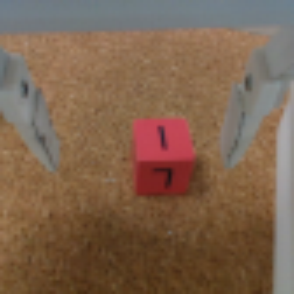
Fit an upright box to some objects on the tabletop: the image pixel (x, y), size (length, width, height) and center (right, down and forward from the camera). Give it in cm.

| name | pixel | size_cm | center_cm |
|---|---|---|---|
| red cube | [162, 148] | [3.6, 3.3, 3.7] | [0.9, 0.8, 23.5] |

